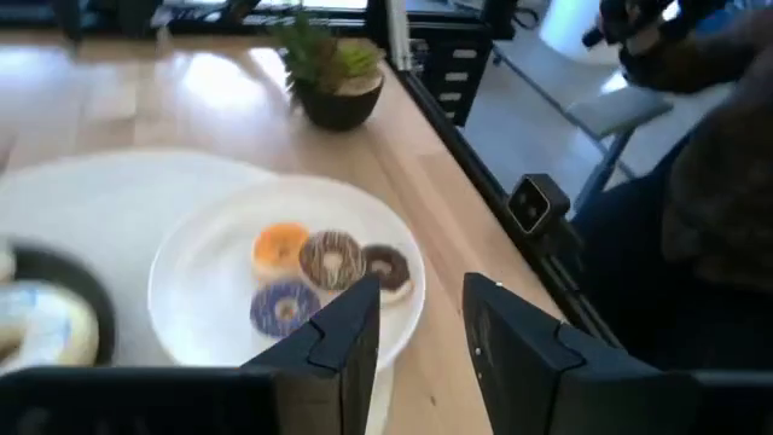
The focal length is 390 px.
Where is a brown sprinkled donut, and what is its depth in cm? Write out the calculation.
Position in the image: (331, 259)
Edges: (300, 261), (364, 261)
Span in the image = 364 − 300 = 64 px
Real span ≈ 4.7 cm
Distance from the camera = focal length × real span ÷ span in the image = 390 × 4.7 ÷ 64 = 28.6 cm
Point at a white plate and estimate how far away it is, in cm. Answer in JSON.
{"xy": [202, 285], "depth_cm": 29.1}
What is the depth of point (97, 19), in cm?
49.2
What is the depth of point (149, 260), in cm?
30.3
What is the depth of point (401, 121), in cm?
49.9
